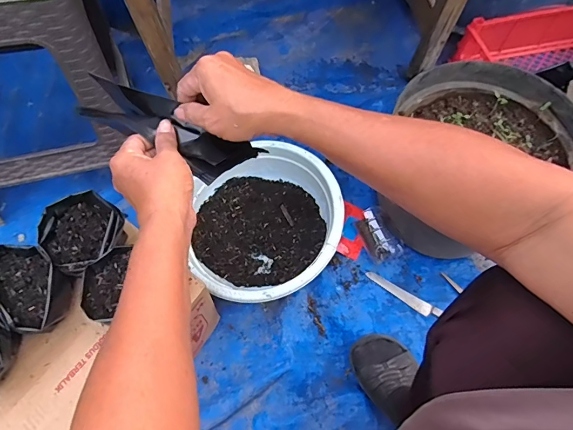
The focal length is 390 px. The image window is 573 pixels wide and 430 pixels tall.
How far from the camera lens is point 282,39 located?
1.03 metres

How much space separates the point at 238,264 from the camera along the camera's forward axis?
75.3 centimetres

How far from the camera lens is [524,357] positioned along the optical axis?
273mm

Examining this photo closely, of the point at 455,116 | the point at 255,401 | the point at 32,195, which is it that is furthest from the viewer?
the point at 32,195

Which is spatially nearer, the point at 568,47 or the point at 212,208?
the point at 212,208

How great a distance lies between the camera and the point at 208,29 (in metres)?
1.06

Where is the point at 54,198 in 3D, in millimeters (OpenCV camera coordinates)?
(-489, -34, 793)

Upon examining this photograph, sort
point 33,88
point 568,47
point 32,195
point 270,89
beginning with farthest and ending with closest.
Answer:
point 568,47, point 33,88, point 32,195, point 270,89

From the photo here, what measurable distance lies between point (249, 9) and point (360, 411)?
1.01 metres

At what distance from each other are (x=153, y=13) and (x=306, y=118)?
0.49 m

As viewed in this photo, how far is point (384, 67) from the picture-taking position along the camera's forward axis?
3.304ft

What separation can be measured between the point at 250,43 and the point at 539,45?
73.7cm

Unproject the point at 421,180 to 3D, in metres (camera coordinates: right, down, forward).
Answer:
(0.097, -0.025, 0.292)

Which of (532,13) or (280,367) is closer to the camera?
(280,367)

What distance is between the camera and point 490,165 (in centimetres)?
27.1

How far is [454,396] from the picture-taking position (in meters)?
0.31

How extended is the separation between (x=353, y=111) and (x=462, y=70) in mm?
514

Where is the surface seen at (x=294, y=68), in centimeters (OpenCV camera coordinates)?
(1.7, -36.9, 99.4)

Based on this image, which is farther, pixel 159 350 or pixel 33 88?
pixel 33 88

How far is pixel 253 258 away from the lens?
30.19 inches

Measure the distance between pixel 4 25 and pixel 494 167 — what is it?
566mm

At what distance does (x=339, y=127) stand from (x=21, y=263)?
474 millimetres

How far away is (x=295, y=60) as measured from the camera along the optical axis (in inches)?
39.60
